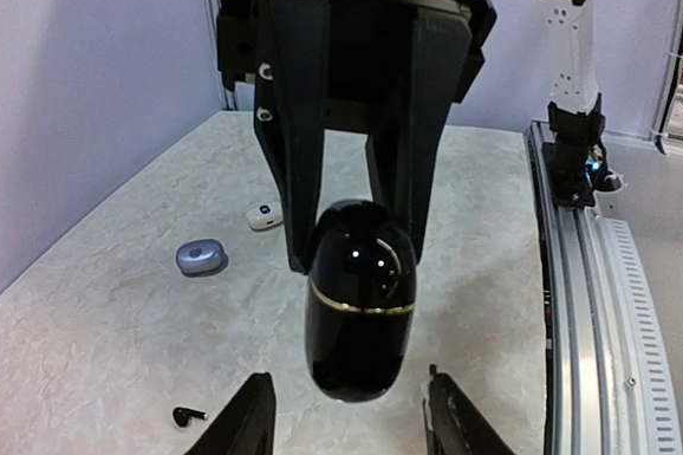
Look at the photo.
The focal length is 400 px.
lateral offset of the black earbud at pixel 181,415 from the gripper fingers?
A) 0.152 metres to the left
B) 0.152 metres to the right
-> A)
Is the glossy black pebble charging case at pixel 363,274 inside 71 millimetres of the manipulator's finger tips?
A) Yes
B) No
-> A)
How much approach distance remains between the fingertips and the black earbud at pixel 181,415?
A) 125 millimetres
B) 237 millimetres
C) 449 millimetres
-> A)
